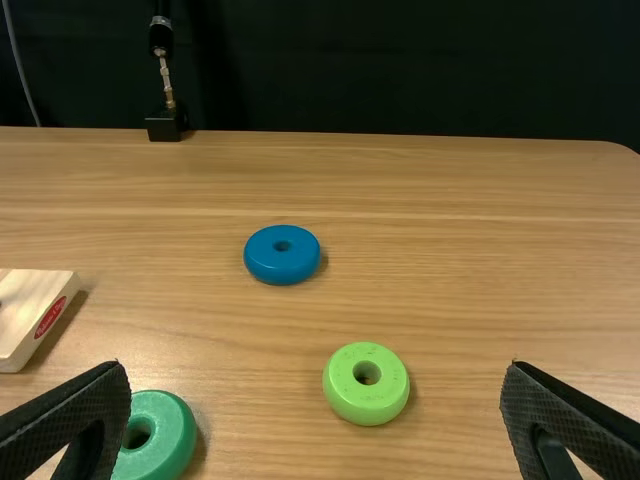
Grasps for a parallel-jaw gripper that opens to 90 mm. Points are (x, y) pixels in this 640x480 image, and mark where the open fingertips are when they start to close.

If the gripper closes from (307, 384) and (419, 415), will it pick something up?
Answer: Yes

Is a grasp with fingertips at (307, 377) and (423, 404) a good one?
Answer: Yes

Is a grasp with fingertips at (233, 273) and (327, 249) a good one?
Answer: Yes

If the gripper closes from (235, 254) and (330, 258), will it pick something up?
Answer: Yes

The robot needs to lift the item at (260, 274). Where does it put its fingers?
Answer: [[233, 261], [330, 257]]

